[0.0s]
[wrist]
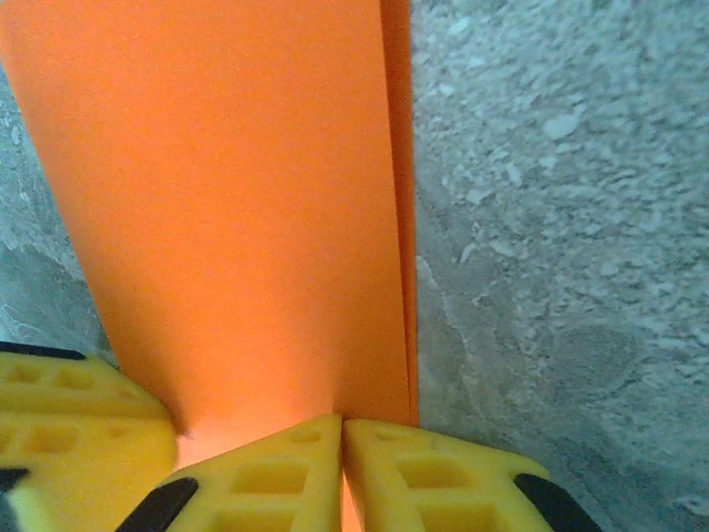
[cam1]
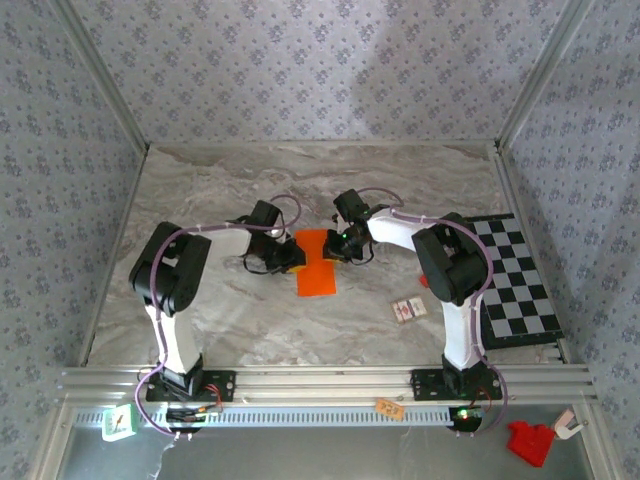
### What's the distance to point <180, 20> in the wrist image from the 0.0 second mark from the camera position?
roughly 7.3 cm

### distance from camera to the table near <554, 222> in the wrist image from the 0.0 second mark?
roughly 5.7 cm

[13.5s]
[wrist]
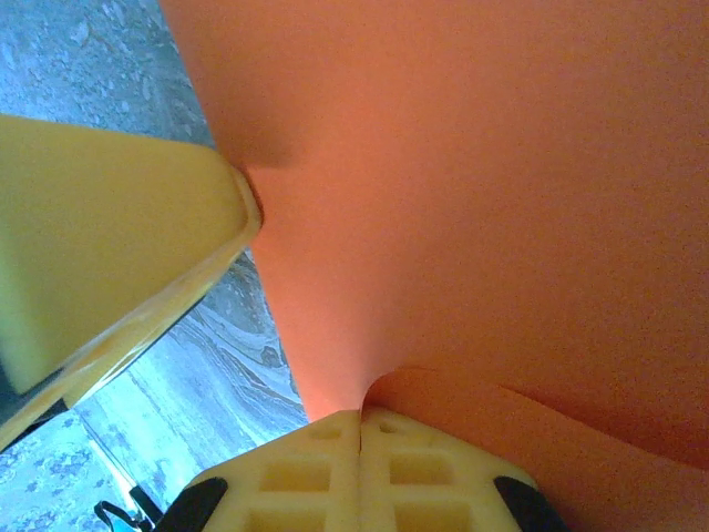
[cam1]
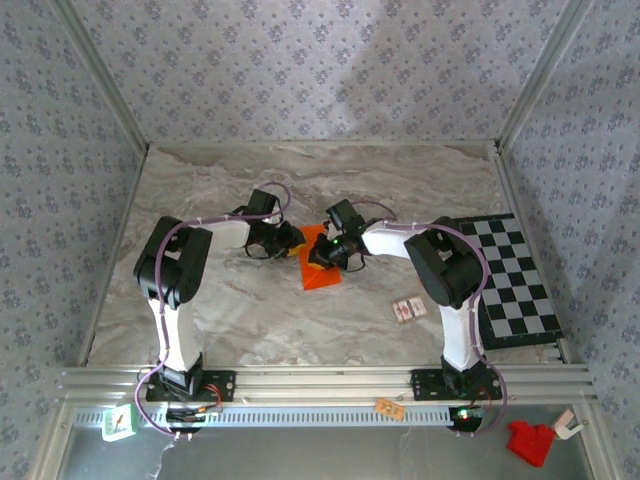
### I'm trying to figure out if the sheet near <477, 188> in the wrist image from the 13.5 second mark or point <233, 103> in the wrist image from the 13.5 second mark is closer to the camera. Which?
the sheet near <477, 188> in the wrist image from the 13.5 second mark

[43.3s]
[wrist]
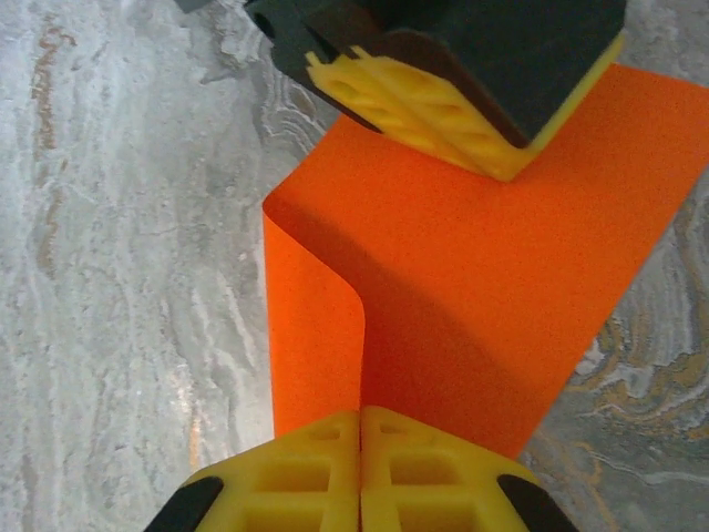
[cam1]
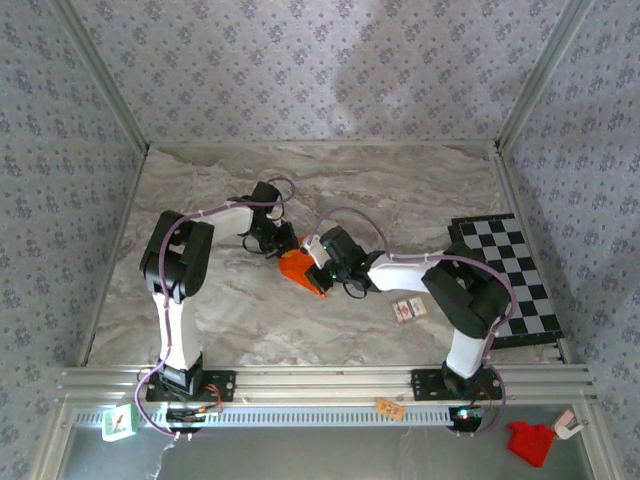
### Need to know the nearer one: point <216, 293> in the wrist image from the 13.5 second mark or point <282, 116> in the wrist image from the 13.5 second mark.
point <282, 116> in the wrist image from the 13.5 second mark

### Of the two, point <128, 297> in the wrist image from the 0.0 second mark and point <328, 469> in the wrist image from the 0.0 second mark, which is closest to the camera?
point <328, 469> in the wrist image from the 0.0 second mark

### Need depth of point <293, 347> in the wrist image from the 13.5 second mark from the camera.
roughly 10.4 cm

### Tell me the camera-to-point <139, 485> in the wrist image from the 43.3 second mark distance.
roughly 12.5 cm

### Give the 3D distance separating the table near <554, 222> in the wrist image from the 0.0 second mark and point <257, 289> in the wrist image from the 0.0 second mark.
roughly 5.7 cm

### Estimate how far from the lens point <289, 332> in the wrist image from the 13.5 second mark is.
roughly 10.3 cm

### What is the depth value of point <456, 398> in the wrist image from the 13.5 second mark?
roughly 7.0 cm

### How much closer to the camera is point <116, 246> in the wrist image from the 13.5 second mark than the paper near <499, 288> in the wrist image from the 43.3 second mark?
5.7 cm

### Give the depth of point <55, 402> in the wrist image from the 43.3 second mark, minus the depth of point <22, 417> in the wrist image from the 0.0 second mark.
3.5 cm

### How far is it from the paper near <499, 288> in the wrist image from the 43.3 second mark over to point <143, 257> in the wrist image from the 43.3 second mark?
roughly 11.4 cm

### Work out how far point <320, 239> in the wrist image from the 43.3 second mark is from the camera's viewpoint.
roughly 13.1 cm

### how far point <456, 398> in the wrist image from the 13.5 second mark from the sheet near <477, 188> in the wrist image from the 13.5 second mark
roughly 3.5 cm

